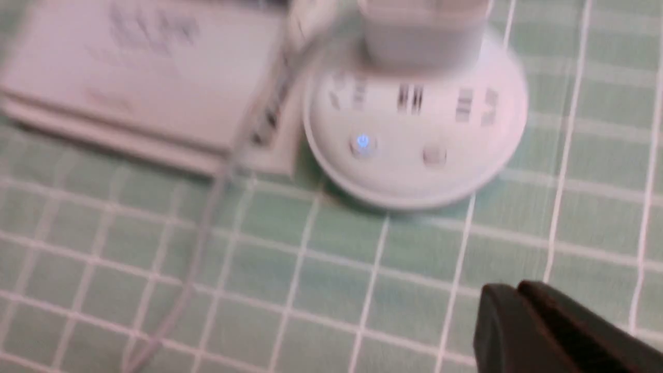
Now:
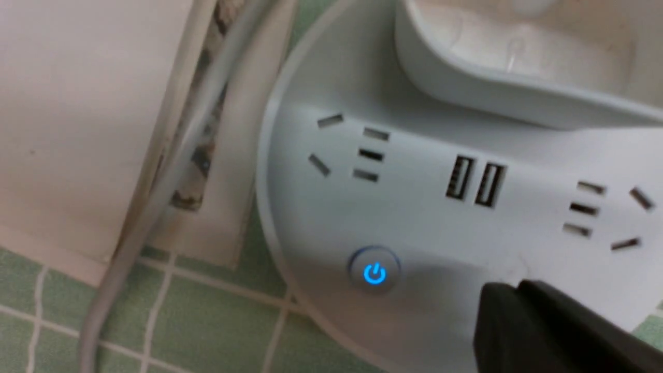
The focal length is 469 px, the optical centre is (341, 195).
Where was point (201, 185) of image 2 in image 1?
[273, 136]
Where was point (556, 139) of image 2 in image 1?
[444, 72]
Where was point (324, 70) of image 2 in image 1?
[333, 58]
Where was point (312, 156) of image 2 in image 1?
[329, 96]
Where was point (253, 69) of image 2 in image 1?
[300, 76]
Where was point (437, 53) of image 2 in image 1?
[366, 4]
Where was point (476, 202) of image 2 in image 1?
[411, 106]
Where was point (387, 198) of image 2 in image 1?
[367, 110]
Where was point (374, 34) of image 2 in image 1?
[355, 40]
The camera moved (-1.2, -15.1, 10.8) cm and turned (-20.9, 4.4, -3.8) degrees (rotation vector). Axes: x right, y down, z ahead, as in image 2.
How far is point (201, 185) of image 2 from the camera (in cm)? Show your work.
Same point in image 1: (273, 136)
Lens distortion: small
With the camera's turn undone = (273, 136) rotated by (20.9, -4.4, 3.8) degrees = (235, -64)
Disparity in y = -64 - 185 = -249 px
Pixels from centre = -64 - 195 = -259 px
Depth = (focal length · move down - pixels from centre · move ahead) / disparity = (469 · (-15.1) - (-259) · 10.8) / (-249) = (-7081.9 - (-2797.2)) / (-249) = -4284.7 / (-249) = 17.2 cm
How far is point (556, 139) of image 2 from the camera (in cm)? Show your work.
Same point in image 1: (444, 72)
Lens distortion: small
With the camera's turn undone = (444, 72) rotated by (20.9, -4.4, 3.8) degrees = (437, -129)
Disparity in y = -129 - 139 = -268 px
Pixels from centre = -129 - 195 = -324 px
Depth = (focal length · move down - pixels from centre · move ahead) / disparity = (469 · (-15.1) - (-324) · 10.8) / (-268) = (-7081.9 - (-3499.2)) / (-268) = -3582.7 / (-268) = 13.4 cm
